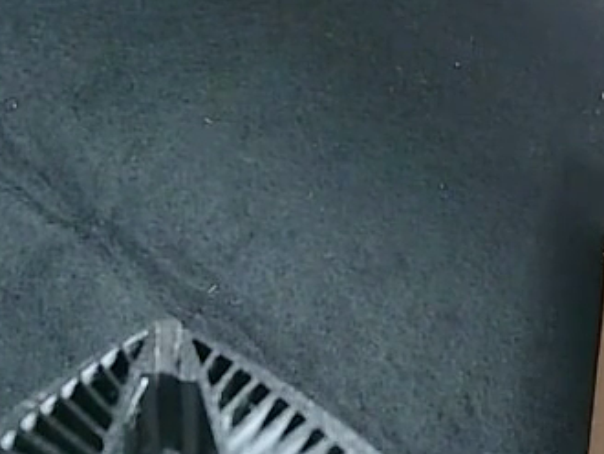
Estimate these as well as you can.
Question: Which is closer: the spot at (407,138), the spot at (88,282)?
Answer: the spot at (88,282)

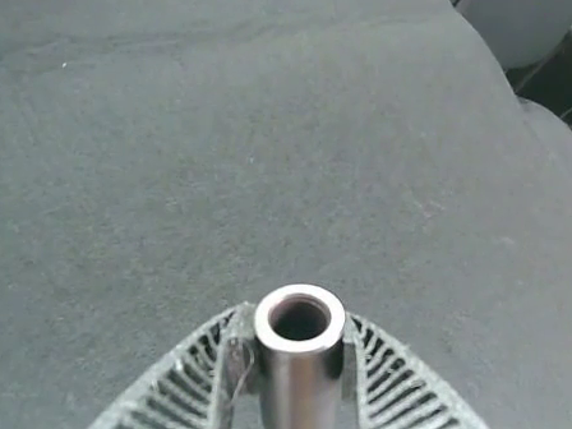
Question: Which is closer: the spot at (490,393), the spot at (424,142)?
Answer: the spot at (490,393)

